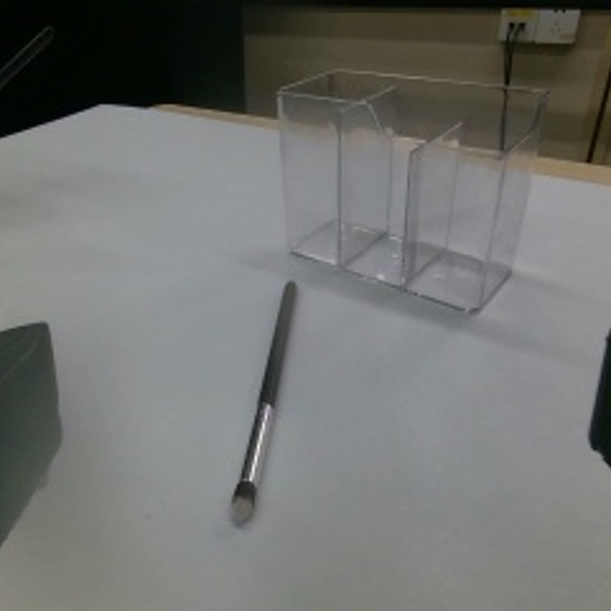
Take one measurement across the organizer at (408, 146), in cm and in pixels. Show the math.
Physical size ≈ 11.6 cm
Opposite edges: (393, 287), (414, 76)
Apparent size = √((414 − 393)² + (287 − 76)²) = 212 px
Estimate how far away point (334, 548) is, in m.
0.18
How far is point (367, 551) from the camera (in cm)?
18.2
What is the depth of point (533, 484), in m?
0.20
